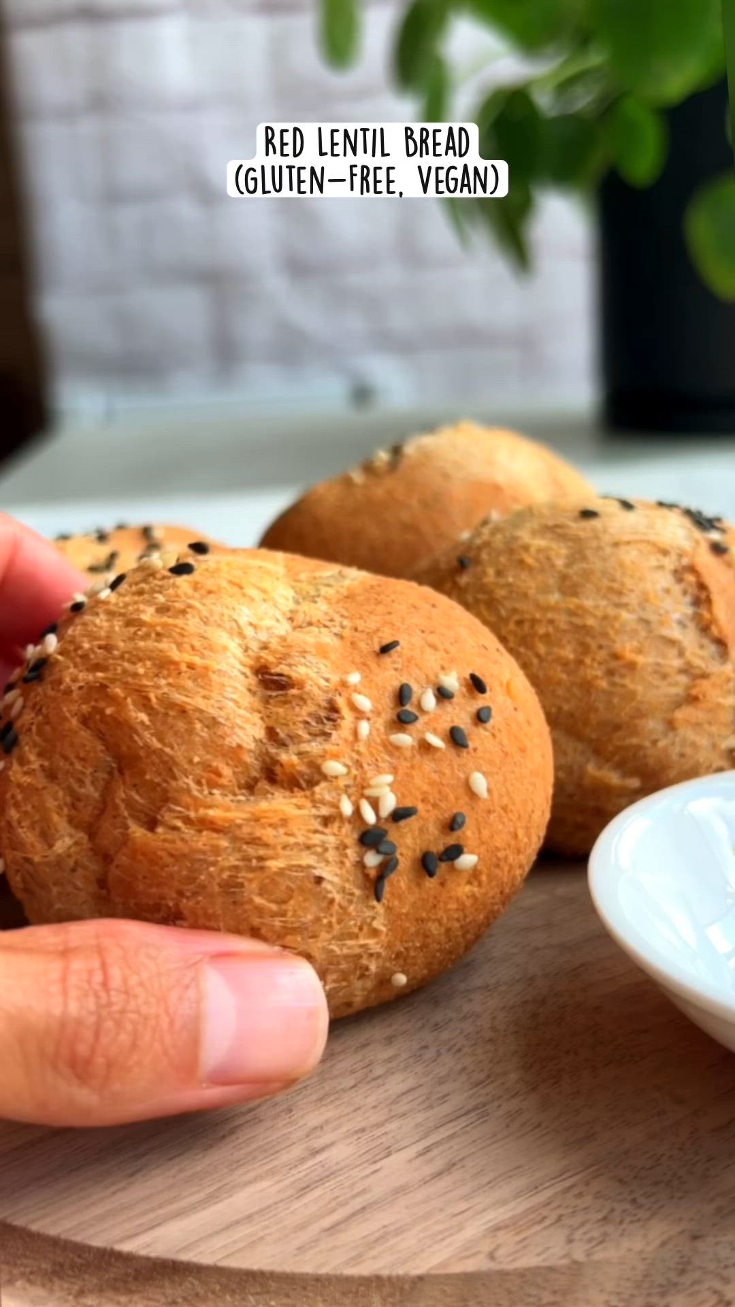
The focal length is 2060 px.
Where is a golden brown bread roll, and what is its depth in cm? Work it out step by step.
Position in the image: (421, 498)
Edge pixels: (265, 545), (563, 459)
Size in the image = sqrt((563 - 265)**2 + (545 - 459)**2) = 310 px
True size ~ 7.7 cm
Depth = focal length * true size / size in the image = 2060 * 7.7 / 310 = 51.2 cm
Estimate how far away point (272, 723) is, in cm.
37.8
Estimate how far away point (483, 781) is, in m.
0.385
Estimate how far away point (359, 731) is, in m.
0.379
